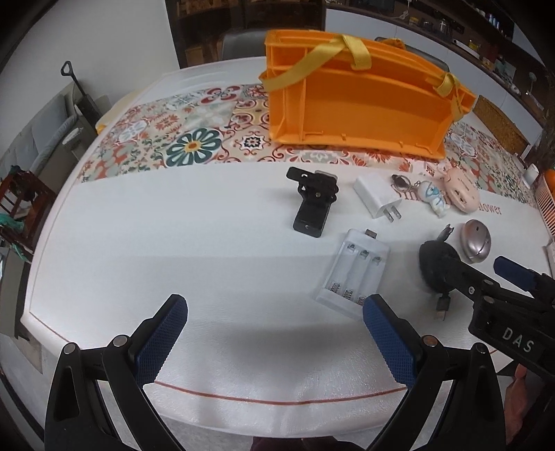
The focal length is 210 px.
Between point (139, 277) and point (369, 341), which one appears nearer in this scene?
point (369, 341)

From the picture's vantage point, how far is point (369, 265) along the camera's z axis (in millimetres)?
183

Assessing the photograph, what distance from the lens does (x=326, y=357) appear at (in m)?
0.15

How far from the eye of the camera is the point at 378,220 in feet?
0.71

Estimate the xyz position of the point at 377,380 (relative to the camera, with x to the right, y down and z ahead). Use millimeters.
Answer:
(89, 126, 139)

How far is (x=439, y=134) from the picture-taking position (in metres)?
0.22

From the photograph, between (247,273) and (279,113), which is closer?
(247,273)

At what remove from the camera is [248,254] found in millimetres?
200

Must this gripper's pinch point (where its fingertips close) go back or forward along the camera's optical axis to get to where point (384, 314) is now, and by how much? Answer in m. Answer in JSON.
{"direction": "back", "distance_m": 0.044}

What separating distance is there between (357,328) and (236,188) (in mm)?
194

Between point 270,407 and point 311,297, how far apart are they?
10.4cm

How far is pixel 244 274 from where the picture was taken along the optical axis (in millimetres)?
191

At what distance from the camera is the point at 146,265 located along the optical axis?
0.642 feet

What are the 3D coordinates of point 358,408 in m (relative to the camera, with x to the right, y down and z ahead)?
(0.072, 0.147, 0.127)

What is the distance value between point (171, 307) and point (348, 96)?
0.27m

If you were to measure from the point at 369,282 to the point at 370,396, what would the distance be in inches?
4.19

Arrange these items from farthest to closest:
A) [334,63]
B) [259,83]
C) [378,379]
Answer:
1. [259,83]
2. [334,63]
3. [378,379]

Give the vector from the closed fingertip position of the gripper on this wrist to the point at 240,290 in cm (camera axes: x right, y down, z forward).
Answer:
(-3.1, 1.4, 5.3)

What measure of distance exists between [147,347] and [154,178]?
25.9 cm

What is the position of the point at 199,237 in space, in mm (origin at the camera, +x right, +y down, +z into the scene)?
(-77, 1, 210)

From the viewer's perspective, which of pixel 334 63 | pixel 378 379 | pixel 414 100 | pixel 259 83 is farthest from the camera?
pixel 259 83

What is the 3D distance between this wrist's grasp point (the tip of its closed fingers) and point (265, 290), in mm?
55

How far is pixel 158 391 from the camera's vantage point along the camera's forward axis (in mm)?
135

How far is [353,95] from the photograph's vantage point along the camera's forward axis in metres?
0.20

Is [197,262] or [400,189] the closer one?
[197,262]

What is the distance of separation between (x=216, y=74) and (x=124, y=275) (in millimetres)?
572

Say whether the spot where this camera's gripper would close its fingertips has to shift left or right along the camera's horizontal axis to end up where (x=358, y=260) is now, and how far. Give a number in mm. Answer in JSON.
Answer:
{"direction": "right", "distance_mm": 77}
